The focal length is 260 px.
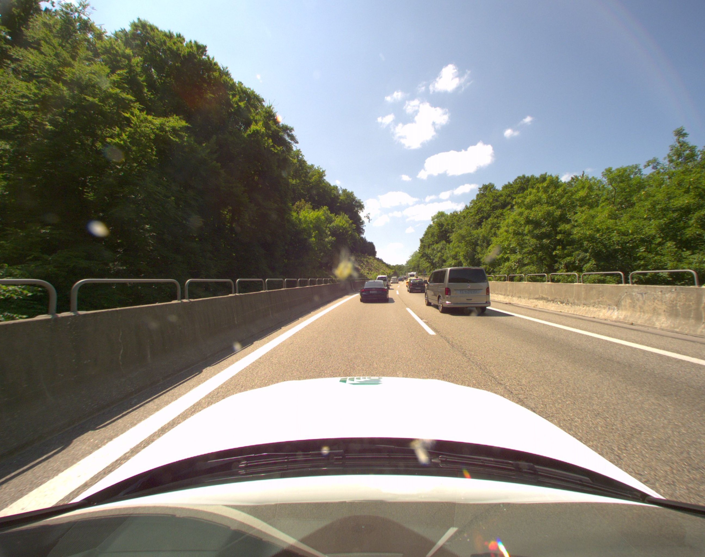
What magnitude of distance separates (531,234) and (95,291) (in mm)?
30780

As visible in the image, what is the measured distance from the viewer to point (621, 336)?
637cm

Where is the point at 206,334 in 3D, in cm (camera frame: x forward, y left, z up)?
(535, 306, -116)

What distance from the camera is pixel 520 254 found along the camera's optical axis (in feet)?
78.5

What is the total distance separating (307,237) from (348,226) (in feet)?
94.6

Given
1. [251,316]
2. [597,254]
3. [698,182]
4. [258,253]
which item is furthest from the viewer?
[258,253]

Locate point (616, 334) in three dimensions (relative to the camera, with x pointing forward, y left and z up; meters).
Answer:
(6.51, -6.39, -1.40)

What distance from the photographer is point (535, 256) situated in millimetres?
26050

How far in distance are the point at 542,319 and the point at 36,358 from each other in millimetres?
11469

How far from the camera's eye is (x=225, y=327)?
6.06 m

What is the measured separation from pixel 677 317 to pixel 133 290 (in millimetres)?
28282

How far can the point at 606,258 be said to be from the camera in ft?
48.4

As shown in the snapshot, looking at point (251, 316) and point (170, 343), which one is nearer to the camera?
point (170, 343)

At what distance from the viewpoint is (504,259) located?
2903cm

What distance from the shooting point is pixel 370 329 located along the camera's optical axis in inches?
306

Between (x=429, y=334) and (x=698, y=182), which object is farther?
(x=698, y=182)

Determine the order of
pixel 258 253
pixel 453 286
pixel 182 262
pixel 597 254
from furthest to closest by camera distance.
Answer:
pixel 258 253 → pixel 182 262 → pixel 597 254 → pixel 453 286

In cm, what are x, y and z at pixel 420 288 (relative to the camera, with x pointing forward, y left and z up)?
(2553, -612, -115)

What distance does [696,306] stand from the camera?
6.35 metres

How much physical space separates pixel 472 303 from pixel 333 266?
69.5 metres

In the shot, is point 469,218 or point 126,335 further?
point 469,218

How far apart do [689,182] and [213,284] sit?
33.8 metres

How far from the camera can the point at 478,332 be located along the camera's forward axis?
7.12 meters
